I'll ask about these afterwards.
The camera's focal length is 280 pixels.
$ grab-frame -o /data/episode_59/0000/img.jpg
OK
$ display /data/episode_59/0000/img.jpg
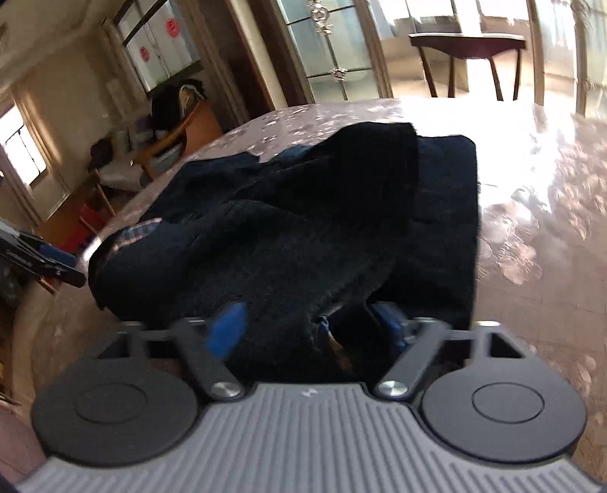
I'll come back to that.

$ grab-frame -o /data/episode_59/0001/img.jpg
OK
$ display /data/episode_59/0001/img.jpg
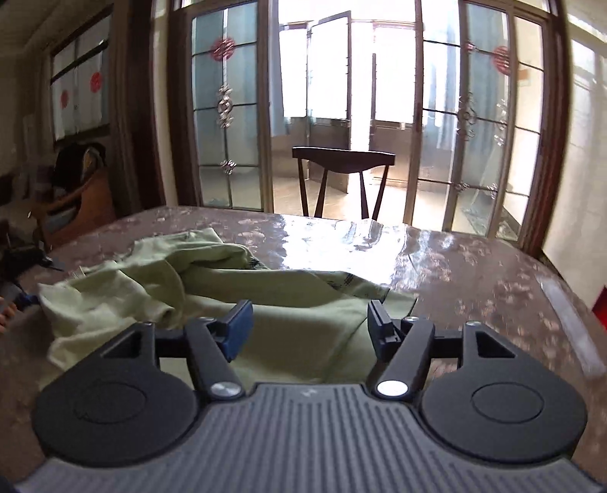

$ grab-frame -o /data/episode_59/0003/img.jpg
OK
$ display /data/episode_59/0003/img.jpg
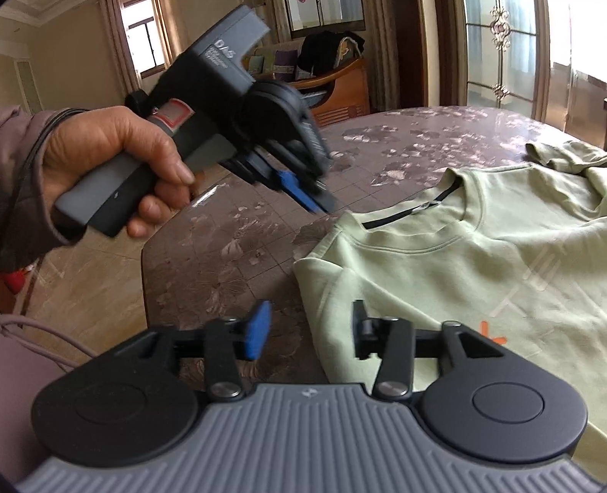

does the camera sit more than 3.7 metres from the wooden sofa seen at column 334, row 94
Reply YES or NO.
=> NO
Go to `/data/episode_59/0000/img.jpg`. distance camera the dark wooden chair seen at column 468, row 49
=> 0.75 metres
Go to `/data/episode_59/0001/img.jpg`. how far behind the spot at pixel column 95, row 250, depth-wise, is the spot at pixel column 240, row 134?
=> 1.93 metres
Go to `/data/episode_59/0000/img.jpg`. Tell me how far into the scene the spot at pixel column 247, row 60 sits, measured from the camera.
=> 2.22 metres
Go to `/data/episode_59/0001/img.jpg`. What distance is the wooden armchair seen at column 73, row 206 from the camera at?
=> 1.92 metres
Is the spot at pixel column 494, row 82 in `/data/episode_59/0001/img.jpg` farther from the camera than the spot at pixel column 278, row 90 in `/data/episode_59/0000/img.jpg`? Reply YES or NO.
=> NO
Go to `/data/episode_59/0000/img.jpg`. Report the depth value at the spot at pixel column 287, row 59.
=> 2.32 metres
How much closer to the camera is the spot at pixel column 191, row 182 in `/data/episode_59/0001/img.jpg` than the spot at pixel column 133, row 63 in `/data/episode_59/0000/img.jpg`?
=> 1.01 metres
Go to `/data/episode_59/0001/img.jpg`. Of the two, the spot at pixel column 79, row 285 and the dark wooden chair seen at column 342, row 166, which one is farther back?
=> The dark wooden chair seen at column 342, row 166
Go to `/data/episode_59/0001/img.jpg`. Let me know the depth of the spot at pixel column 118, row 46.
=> 1.90 metres
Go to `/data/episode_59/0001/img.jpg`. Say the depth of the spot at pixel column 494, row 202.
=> 2.05 metres
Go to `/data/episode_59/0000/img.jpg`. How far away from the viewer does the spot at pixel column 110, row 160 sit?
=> 3.99 metres
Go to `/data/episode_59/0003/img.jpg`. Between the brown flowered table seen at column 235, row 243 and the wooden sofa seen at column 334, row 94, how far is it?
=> 2.33 metres
